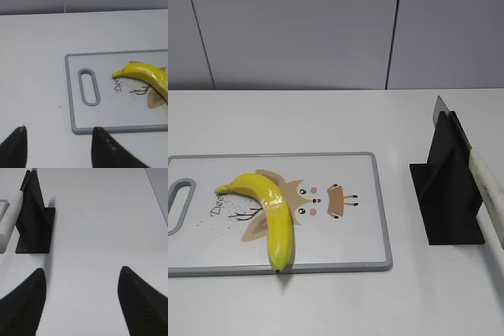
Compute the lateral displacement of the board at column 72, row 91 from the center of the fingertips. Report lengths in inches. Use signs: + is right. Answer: 1.3
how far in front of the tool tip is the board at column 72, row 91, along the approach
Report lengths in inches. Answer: 11.8
